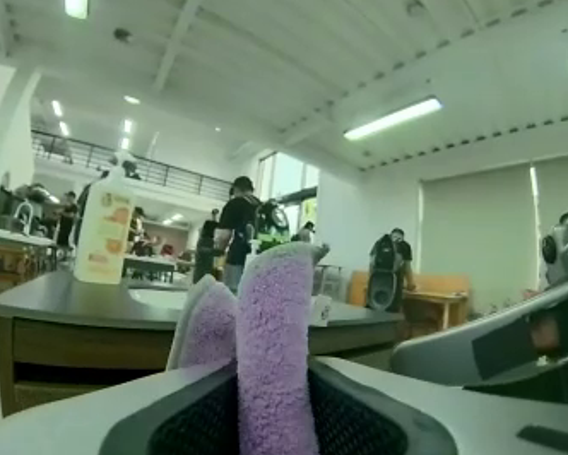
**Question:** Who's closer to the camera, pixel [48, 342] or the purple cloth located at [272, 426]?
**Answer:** the purple cloth located at [272, 426]

